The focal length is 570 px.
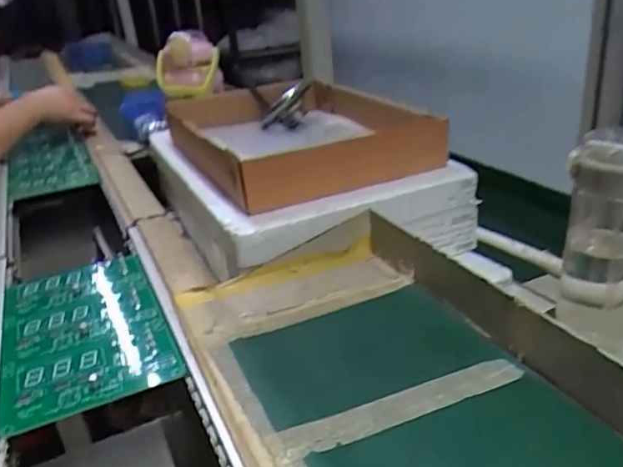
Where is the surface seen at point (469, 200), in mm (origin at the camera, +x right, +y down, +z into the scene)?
(175, -36, 623)

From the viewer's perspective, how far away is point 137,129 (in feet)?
3.596

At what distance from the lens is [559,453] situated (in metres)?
0.313

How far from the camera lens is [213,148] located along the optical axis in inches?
25.36

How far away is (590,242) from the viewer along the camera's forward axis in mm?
557

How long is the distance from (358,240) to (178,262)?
18.2 cm

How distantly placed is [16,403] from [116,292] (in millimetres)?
151

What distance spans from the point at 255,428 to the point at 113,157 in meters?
0.747

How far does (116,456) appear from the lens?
51.3cm

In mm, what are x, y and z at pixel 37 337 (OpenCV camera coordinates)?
(-231, 87, 493)

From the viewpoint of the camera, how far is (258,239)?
1.770 ft

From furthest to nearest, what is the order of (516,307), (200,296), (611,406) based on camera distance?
(200,296)
(516,307)
(611,406)

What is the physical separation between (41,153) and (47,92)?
9.67 inches

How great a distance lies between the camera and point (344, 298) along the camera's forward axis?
0.485 metres

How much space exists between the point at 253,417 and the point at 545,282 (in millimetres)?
471

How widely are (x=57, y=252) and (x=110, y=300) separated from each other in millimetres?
497

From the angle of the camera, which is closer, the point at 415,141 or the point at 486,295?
the point at 486,295

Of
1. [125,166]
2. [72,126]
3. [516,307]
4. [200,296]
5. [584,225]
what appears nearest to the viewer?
[516,307]

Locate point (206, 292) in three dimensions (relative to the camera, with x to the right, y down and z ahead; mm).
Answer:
(-92, 52, 506)

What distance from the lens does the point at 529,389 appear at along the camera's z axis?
36.5cm

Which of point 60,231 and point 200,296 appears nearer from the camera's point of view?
point 200,296

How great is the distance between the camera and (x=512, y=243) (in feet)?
2.389

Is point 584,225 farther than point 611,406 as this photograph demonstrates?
Yes
